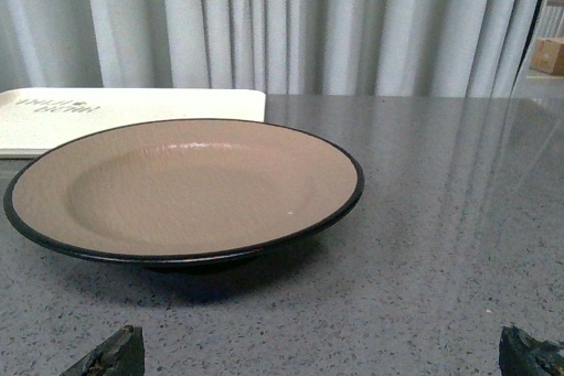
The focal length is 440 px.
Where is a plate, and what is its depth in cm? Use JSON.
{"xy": [166, 194], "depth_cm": 32.4}
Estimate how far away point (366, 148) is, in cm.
48.5
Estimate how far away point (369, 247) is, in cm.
30.3
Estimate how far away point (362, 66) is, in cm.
70.9
